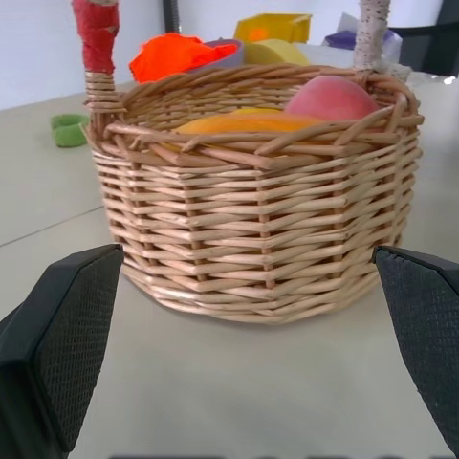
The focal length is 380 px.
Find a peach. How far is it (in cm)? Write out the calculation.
Position in the image: (331, 98)
Endpoints: (293, 98), (371, 98)
Size in the image = 371 - 293 = 78 px
True size ≈ 4.7 cm
Distance from the camera = focal length × true size / size in the image = 380 × 4.7 / 78 = 22.9 cm
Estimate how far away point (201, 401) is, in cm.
17.7
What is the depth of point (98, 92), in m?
0.192
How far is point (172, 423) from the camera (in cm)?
16.8
